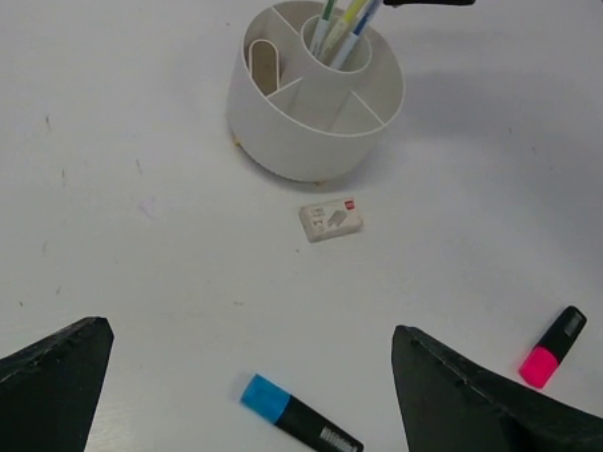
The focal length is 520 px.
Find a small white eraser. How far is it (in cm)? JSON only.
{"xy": [329, 220], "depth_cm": 48.0}
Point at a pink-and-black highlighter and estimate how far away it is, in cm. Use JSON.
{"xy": [549, 355], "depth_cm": 49.0}
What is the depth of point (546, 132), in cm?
63.2
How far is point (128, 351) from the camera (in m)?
0.402
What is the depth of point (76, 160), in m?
0.449
